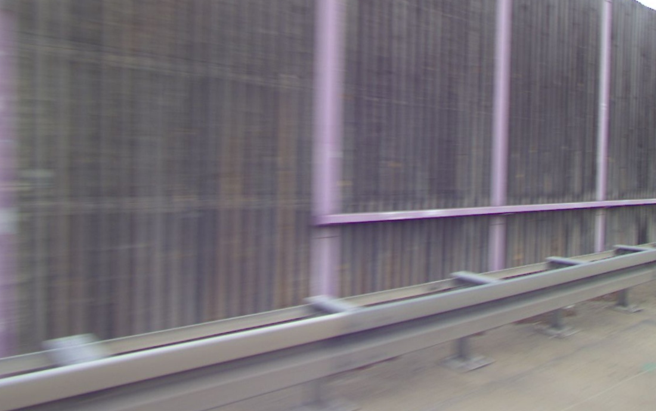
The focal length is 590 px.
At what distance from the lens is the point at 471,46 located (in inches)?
191

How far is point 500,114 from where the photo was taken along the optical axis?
17.1ft

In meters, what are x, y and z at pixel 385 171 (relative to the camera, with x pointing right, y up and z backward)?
(0.42, 0.24, -4.31)

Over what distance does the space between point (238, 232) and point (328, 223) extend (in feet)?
2.40

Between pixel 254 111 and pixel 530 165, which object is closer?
pixel 254 111

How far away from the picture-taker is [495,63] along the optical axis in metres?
5.06

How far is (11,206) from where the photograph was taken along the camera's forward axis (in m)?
2.76

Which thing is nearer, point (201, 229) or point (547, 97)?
point (201, 229)

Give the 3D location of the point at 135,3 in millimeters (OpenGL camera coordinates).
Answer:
(-998, 1010, -3064)

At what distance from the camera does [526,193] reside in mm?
5545

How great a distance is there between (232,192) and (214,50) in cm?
79

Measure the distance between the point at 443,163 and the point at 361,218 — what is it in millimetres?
1003

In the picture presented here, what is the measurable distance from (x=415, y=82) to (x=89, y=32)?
2.42 metres

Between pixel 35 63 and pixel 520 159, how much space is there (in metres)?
4.12

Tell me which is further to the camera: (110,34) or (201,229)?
(201,229)

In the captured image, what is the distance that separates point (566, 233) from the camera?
19.9 feet

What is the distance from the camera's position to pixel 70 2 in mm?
2854

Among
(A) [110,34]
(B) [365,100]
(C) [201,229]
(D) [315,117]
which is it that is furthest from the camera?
(B) [365,100]

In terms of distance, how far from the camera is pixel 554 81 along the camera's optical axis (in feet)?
18.9

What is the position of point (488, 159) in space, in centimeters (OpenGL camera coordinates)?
(140, 38, -512)

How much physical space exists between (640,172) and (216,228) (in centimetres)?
578

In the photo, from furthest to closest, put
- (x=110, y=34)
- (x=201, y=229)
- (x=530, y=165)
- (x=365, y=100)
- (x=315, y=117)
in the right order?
(x=530, y=165)
(x=365, y=100)
(x=315, y=117)
(x=201, y=229)
(x=110, y=34)

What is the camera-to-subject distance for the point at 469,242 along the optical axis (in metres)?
5.03
